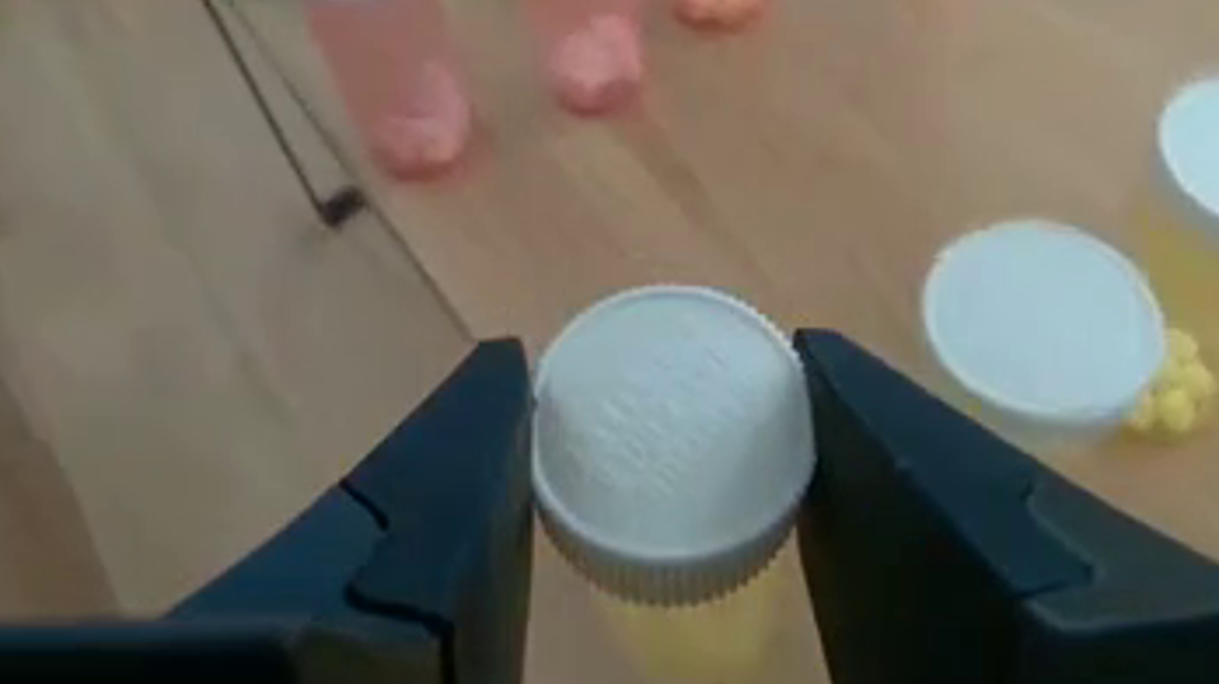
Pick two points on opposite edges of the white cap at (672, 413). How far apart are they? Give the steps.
Real size ≈ 2.7 cm
Edges: (672, 287), (672, 601)
Size in pixels = 601 − 287 = 314 px
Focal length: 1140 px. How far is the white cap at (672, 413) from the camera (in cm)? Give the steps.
Depth = focal length × real size / size in pixels = 1140 × 2.7 / 314 = 9.8 cm
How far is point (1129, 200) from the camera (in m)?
0.207
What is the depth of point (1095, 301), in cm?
12.8
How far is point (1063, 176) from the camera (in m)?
0.212
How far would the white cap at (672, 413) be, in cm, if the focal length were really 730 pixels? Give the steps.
Depth = focal length × real size / size in pixels = 730 × 2.7 / 314 = 6.3 cm
